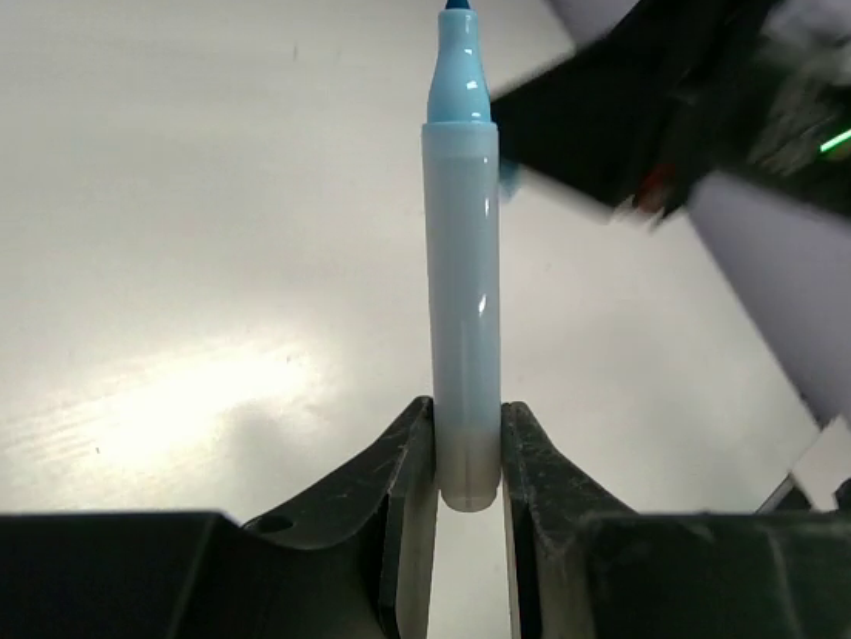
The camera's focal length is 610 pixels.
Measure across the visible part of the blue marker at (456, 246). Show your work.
Real size ≈ 1.4 cm
Opposite edges: (427, 247), (498, 245)
Size in pixels = √((498 - 427)² + (247 - 245)²) = 71 px
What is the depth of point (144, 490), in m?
0.276
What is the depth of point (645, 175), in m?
0.218
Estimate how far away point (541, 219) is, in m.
0.563
